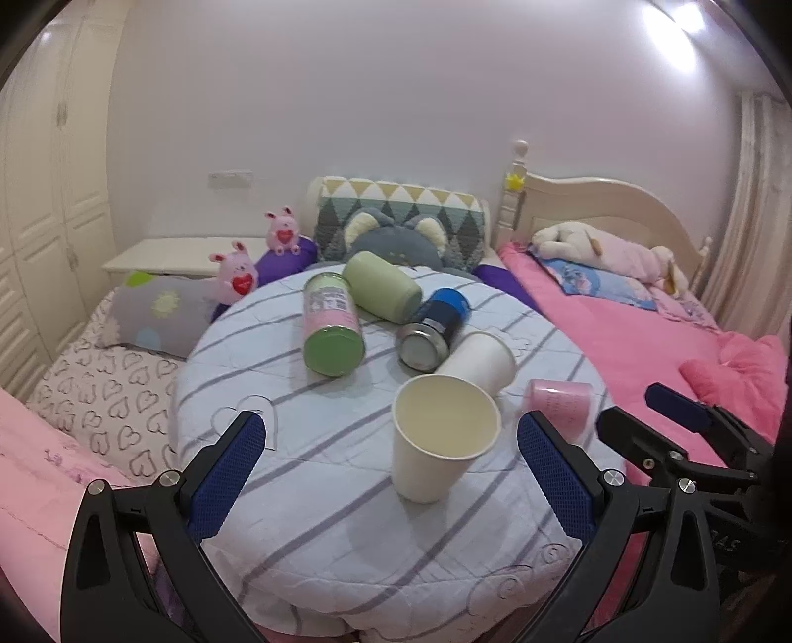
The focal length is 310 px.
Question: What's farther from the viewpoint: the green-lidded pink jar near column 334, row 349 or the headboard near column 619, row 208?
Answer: headboard

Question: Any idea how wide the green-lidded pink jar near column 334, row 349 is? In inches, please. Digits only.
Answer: 2.3

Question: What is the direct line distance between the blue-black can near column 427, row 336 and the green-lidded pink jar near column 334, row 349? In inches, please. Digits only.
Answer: 3.9

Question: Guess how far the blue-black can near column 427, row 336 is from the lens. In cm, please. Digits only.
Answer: 32.4

